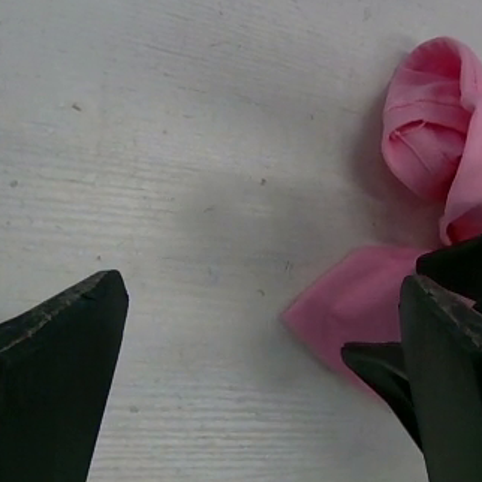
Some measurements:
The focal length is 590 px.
how far sideways is the pink cloth near [460, 144] from the tool tip
Right by 3.7 inches.
Given the gripper's current pointing direction, how far ahead of the fingertips is the pink cloth near [460, 144]?
5.3 inches.
